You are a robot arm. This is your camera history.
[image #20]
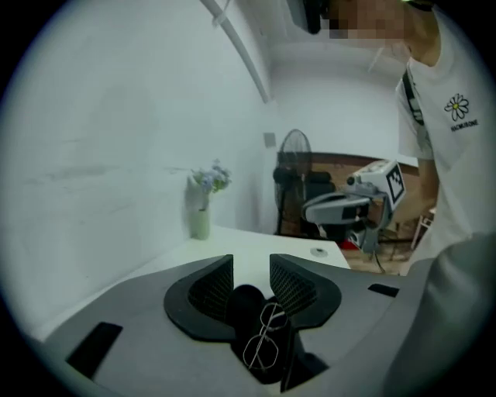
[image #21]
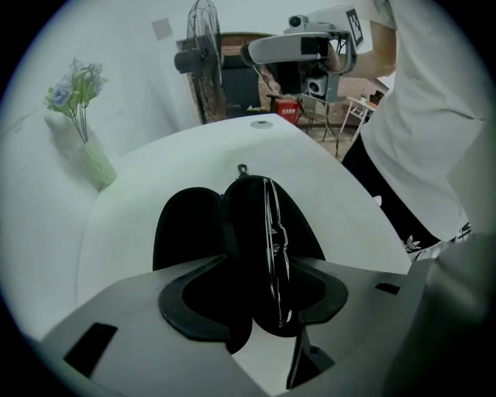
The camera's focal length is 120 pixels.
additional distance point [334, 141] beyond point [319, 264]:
156 cm
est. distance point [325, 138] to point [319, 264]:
229 cm
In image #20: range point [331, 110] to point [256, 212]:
179 cm
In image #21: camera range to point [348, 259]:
10 cm
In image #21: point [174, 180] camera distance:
18 cm
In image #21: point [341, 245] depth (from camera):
11 cm
